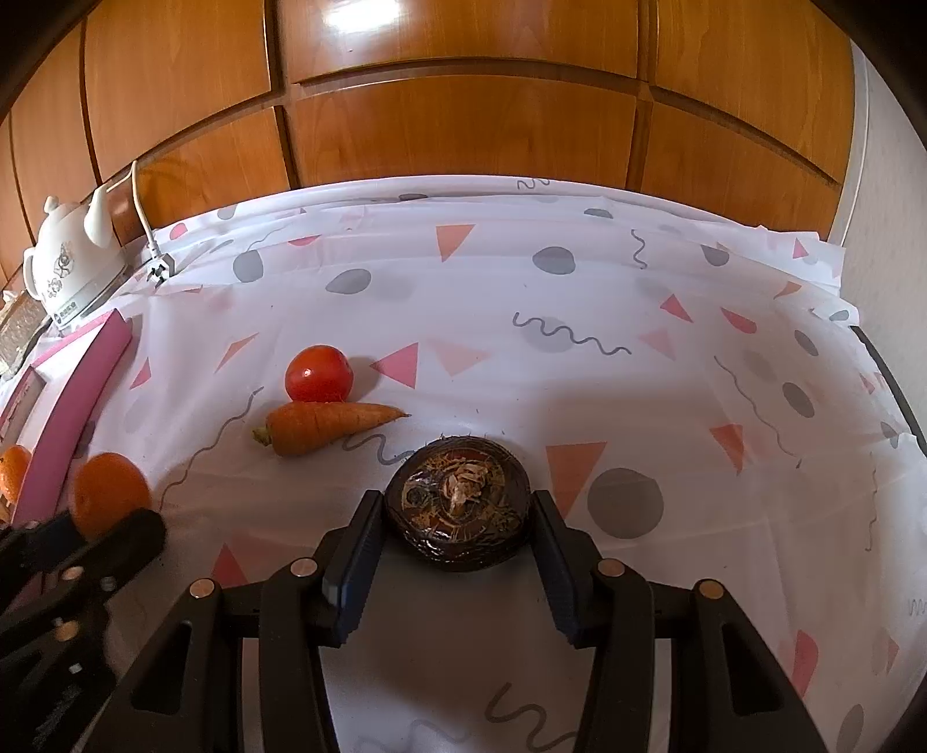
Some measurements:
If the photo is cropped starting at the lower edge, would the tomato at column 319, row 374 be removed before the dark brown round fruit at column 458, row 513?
no
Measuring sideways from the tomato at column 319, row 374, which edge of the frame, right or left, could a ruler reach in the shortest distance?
left
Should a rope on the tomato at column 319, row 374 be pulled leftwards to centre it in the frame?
no
